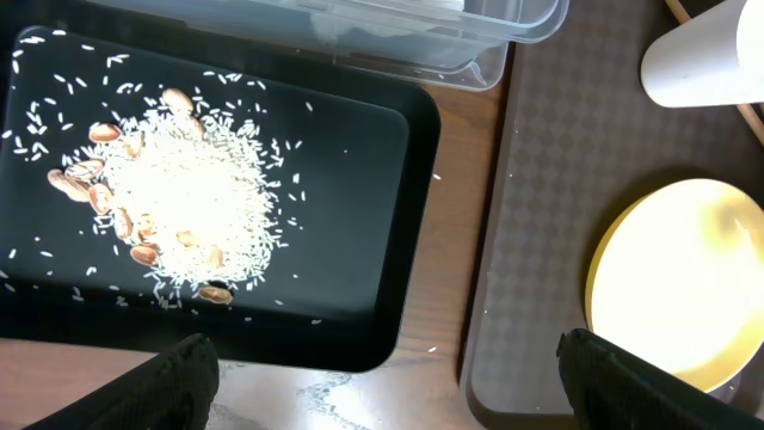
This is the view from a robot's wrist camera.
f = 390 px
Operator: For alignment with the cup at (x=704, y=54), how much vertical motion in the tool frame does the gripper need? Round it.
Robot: A correction of 2 in up.
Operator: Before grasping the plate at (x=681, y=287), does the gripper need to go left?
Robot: no
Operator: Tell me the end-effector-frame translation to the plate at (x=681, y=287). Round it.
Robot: The gripper should go 10 in right, 5 in down and 8 in forward.
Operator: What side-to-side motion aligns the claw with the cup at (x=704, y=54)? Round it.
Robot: Maybe 8 in right.
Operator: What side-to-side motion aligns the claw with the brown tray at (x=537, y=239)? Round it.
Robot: Close to 5 in right.
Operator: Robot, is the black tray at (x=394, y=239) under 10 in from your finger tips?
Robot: yes
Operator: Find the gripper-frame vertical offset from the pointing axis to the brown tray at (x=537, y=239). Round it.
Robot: The gripper should go 3 in down.
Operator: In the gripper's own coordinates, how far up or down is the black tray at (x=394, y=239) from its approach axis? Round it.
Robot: It's 3 in down.
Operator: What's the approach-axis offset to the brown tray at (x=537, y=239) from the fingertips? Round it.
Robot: It's 8 in.
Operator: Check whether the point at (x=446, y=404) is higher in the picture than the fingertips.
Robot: No.
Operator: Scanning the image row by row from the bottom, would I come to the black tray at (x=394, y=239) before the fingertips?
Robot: No.
